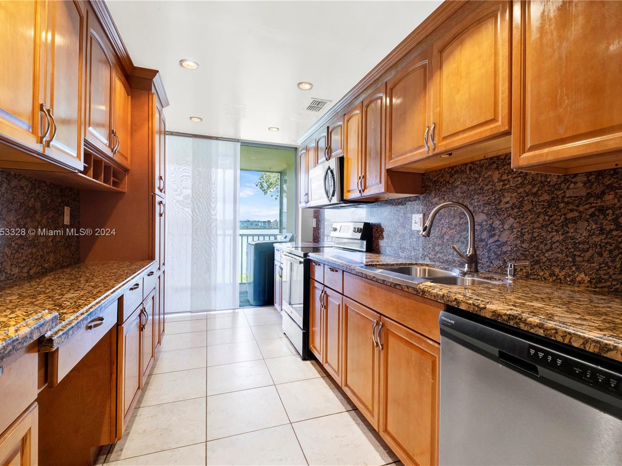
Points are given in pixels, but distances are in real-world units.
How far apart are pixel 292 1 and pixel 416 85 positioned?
2.70ft

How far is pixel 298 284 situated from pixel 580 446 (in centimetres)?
218

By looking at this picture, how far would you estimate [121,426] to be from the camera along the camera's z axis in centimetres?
154

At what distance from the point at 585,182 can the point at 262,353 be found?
2.59 meters

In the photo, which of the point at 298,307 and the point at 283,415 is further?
the point at 298,307

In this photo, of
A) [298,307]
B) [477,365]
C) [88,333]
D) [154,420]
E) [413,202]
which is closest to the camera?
[477,365]

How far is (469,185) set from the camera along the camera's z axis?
1807 millimetres

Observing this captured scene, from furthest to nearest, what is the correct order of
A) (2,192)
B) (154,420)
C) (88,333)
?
1. (154,420)
2. (2,192)
3. (88,333)

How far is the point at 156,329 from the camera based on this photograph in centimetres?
255

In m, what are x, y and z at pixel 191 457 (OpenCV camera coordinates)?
(-0.59, 1.13, 1.56)

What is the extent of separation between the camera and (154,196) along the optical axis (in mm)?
2552

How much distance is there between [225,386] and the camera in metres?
2.25

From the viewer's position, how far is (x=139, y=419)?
1870mm

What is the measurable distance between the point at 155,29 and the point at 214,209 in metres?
2.41

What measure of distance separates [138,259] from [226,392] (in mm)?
1238

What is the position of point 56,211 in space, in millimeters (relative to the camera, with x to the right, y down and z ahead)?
(-1591, -133, 2005)

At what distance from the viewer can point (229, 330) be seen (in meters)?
3.41

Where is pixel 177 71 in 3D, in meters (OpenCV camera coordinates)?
(-0.99, -1.22, 2.35)

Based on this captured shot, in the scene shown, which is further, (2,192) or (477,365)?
(2,192)

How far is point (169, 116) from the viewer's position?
11.1ft

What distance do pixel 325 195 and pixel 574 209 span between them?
205 cm

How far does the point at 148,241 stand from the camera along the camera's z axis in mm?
2516

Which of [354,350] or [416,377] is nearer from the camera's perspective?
[416,377]
